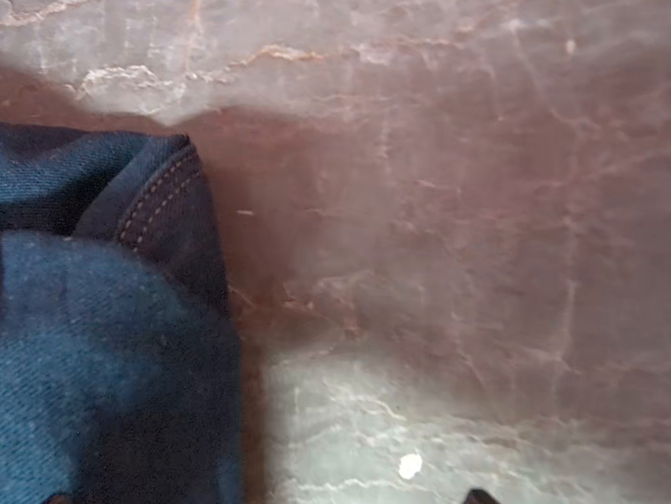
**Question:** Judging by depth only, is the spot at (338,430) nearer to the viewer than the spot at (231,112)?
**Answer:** Yes.

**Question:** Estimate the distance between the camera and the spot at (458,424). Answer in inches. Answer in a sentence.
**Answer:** The z-distance from the camera to the spot at (458,424) is 5.5 inches.

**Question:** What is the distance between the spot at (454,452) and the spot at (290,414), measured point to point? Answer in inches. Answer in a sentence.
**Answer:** In the real scene, the spot at (454,452) and the spot at (290,414) are separated by 2.1 inches, point to point.

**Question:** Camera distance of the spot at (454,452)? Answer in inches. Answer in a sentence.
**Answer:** The camera is separated from the spot at (454,452) by 5.5 inches.

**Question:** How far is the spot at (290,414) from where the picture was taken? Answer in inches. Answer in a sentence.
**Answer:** In camera coordinates, the spot at (290,414) has a depth of 5.9 inches.

